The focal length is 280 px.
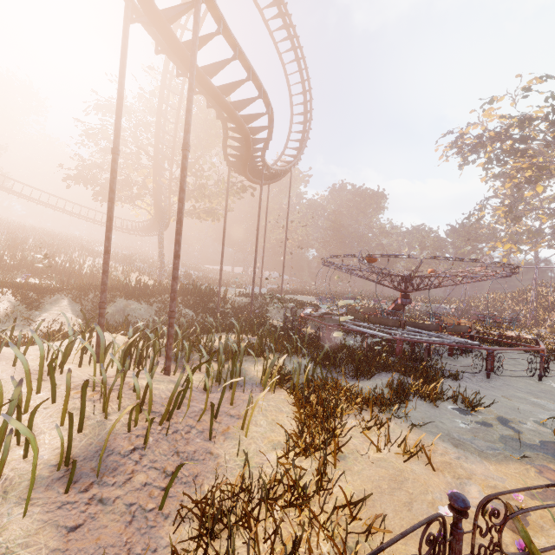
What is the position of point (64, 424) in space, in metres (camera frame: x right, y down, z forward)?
(-3.19, 2.20, 4.15)

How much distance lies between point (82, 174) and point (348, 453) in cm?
2954

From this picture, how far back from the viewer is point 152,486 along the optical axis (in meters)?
3.51

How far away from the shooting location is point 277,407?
6.15m

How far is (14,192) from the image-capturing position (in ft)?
113

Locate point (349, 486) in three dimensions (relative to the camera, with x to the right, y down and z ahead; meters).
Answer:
(0.99, 2.88, 3.81)

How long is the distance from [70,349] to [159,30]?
8015mm

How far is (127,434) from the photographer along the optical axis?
4203 millimetres

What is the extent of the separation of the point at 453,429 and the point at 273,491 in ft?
14.1

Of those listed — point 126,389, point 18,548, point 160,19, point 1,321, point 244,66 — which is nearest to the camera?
point 18,548

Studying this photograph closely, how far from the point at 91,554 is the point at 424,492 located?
399cm

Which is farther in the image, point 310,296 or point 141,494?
point 310,296

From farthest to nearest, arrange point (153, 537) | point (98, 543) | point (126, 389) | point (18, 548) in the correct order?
point (126, 389) → point (153, 537) → point (98, 543) → point (18, 548)

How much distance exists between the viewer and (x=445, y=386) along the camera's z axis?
8.25 m

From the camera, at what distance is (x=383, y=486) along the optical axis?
3.89 metres

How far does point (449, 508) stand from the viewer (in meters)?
2.39

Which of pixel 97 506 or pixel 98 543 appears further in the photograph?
pixel 97 506

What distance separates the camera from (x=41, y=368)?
4.77 m

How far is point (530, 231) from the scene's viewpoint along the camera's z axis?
48.0 m

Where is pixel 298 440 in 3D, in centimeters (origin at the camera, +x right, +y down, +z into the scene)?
(37, 282, 482)

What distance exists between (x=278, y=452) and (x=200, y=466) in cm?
128

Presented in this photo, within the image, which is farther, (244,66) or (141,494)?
(244,66)

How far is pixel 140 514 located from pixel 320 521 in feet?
6.74
